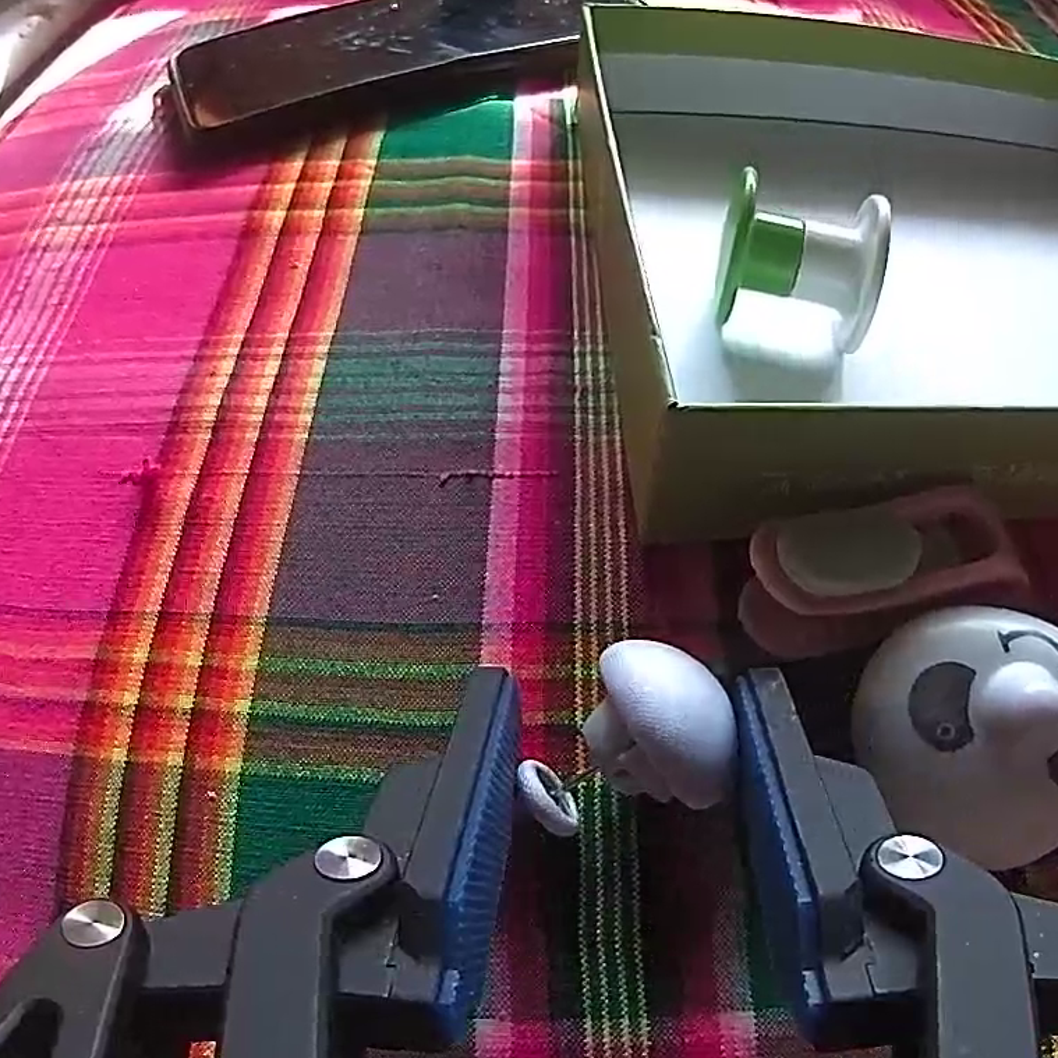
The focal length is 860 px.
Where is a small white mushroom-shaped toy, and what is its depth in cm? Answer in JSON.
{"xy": [667, 739], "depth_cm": 10.3}
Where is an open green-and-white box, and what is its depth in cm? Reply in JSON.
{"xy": [1043, 423], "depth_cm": 12.9}
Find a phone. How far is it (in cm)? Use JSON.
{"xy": [385, 46], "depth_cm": 23.4}
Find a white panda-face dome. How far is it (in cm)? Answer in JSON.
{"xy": [983, 735], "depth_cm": 10.8}
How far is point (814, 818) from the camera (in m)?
0.084
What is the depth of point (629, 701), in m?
0.106
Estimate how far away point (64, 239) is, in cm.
18.8
